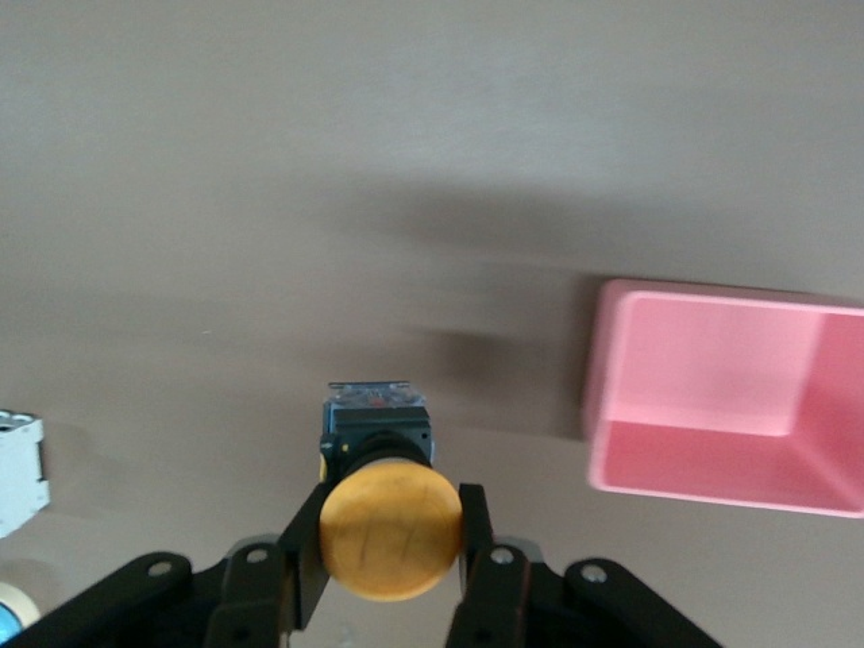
Check whether the yellow button seen at (392, 519) measures more than 2 centimetres from side to side. True or false?
true
Need depth of the yellow button seen at (392, 519) from the camera. Give it in cm. Write numbers in words.
thirteen centimetres
I'd like to know the distance between the yellow button seen at (392, 519) and the pink bin seen at (724, 398). Give it in cm. Write numbers in words.
twenty-seven centimetres
